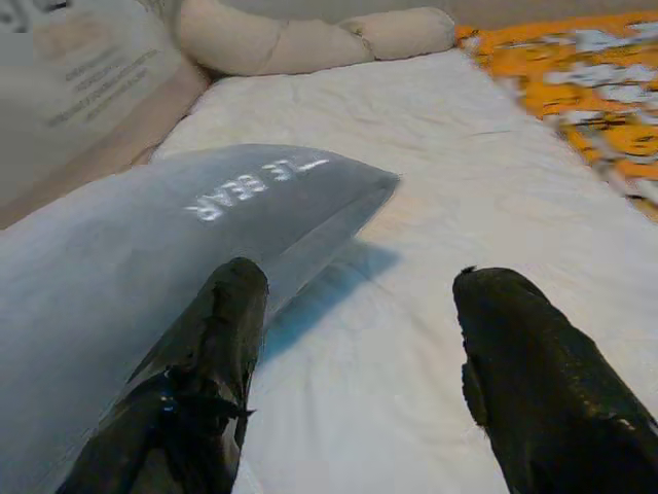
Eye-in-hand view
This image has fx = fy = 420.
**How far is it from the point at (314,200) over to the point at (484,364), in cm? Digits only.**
26.8

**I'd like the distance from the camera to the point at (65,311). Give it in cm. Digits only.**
23.3

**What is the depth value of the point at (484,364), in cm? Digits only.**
8.4

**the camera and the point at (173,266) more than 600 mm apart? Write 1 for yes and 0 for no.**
0

